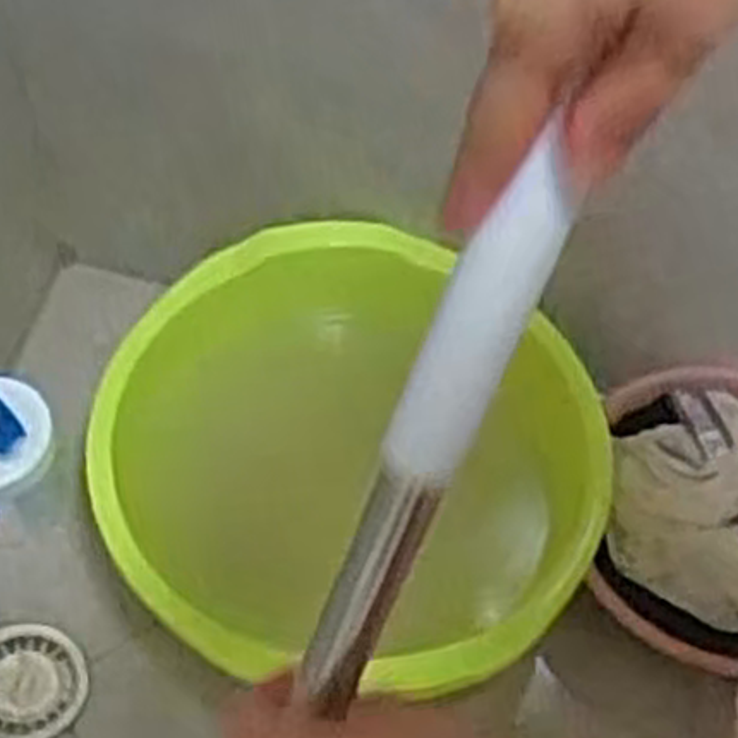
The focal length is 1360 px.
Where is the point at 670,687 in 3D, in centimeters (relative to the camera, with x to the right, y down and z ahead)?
(27.2, 28.8, 122.0)

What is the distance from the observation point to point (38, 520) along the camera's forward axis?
4.243 feet

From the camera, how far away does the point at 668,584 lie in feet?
3.96

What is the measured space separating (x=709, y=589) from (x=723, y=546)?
41 mm

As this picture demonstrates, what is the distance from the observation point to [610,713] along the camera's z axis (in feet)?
4.00

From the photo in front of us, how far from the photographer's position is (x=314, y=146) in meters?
1.25

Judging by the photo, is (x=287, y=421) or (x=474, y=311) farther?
(x=287, y=421)

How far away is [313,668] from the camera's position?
17.98 inches

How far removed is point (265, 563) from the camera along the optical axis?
118.0cm

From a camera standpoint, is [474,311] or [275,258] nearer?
[474,311]

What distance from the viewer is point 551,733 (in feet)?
3.96

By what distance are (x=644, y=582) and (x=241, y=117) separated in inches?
21.54

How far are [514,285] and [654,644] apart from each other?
2.904ft

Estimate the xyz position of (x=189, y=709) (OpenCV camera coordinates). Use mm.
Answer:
(-158, 301, 1183)

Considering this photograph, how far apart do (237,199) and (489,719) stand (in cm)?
53.3

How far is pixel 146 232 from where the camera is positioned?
4.242 ft

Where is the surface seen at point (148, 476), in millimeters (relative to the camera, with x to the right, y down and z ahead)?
(-189, 92, 1159)

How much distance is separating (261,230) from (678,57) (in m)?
0.97

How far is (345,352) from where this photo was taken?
1.26 meters

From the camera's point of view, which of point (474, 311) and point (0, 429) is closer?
point (474, 311)

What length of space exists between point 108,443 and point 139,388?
0.181ft
